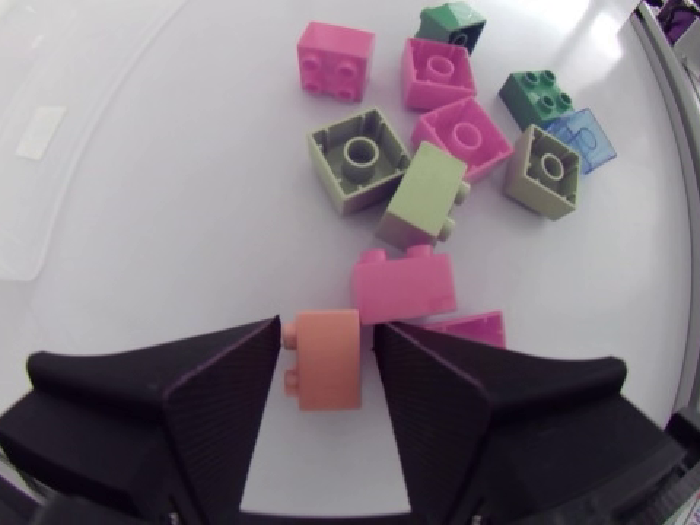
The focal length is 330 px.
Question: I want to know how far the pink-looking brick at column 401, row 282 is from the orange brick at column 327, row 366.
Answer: 3.5 centimeters or so.

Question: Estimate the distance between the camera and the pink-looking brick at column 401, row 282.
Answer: It's 10.3 centimeters away.

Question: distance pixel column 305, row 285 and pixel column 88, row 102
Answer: That's roughly 17.9 centimeters.

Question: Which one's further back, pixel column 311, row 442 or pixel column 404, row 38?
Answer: Pixel column 404, row 38 is further.

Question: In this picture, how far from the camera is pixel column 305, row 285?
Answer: Depth: 13.0 centimeters.

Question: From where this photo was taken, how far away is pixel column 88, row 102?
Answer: Close to 13.9 centimeters.

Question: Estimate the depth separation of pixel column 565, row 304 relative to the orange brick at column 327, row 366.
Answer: Something like 3.6 centimeters.

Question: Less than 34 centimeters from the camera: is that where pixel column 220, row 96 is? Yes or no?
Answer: Yes

